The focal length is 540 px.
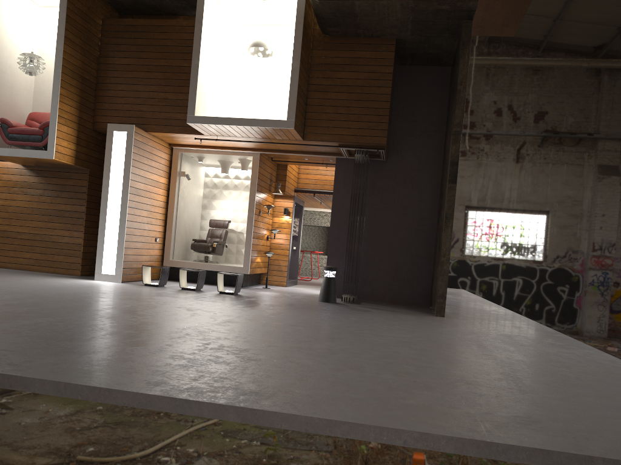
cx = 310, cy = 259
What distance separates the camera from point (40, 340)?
4.38 metres

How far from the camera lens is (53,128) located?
9947 millimetres

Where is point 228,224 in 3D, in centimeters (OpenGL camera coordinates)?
(-201, 86, -1323)

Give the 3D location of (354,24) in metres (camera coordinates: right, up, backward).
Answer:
(0.79, 4.22, -9.65)

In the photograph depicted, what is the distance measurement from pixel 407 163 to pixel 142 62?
5828 millimetres

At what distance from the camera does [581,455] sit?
2.75 meters

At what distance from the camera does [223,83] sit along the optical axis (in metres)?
11.1

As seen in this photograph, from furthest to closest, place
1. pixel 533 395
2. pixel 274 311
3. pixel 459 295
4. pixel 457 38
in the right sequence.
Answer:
pixel 459 295 > pixel 457 38 > pixel 274 311 > pixel 533 395

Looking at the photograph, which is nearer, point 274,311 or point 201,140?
point 274,311

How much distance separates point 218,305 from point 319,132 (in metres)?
4.16

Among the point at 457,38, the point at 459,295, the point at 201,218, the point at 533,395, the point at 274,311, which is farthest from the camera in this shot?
the point at 459,295

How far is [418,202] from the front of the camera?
11381mm

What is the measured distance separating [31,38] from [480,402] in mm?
11664

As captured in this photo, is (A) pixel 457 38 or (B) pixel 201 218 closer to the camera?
(A) pixel 457 38

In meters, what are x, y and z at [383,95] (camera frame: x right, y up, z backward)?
(1.38, 3.08, -10.11)

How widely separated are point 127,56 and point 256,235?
4.56 metres

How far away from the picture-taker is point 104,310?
6.41 m

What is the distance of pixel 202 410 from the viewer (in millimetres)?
3087

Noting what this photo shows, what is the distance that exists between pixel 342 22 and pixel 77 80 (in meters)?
5.24

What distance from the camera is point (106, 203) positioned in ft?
34.5

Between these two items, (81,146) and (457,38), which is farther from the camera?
(81,146)

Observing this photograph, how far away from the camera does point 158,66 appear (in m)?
10.9

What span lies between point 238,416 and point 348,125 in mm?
8031
